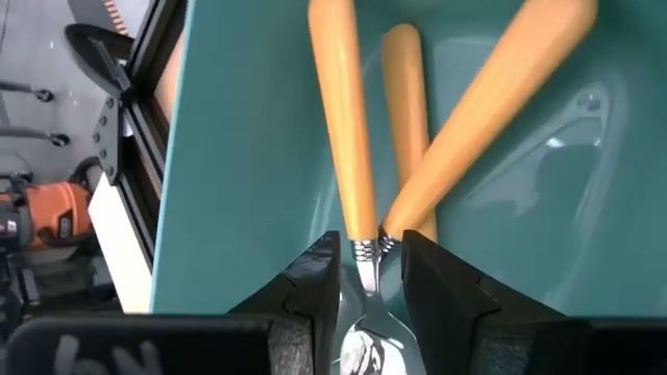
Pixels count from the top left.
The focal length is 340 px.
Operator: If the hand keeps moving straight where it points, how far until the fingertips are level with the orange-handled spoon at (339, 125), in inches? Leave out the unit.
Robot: 1.0
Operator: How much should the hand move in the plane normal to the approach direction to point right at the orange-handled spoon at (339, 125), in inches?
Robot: 0.4 left, 1.4 up
